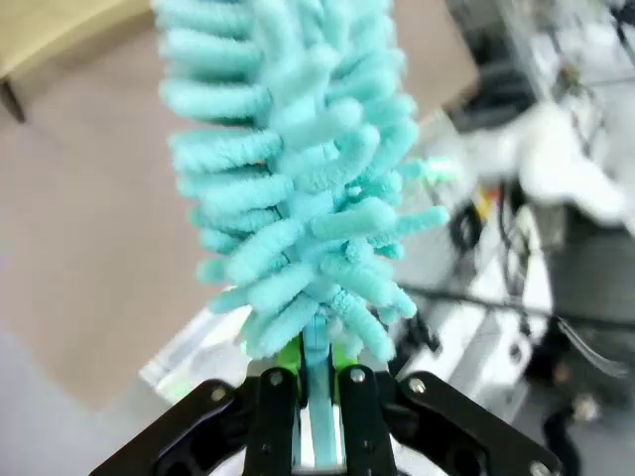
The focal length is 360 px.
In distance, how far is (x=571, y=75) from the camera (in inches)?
67.60

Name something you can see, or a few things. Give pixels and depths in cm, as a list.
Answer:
- teal duster (297, 188): 10.1 cm

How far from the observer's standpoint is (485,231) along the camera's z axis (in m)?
1.114

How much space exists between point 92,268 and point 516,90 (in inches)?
90.52

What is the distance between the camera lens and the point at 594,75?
69.69 inches

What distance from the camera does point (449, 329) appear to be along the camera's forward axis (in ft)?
3.117

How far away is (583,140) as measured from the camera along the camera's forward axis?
170.7 cm

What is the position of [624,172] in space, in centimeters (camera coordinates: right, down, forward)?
(268.9, -62.5, 228.9)

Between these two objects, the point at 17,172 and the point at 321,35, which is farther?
the point at 17,172

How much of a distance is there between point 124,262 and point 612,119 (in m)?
3.260

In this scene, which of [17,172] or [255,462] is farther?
[17,172]

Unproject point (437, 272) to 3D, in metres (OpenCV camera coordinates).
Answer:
(0.359, 0.087, 1.043)

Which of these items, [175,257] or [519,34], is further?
[519,34]

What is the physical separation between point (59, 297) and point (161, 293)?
0.158 metres

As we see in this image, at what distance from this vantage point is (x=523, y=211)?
112.7cm

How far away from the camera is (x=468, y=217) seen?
1089 millimetres

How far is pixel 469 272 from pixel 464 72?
0.594m

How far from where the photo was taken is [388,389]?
0.337ft
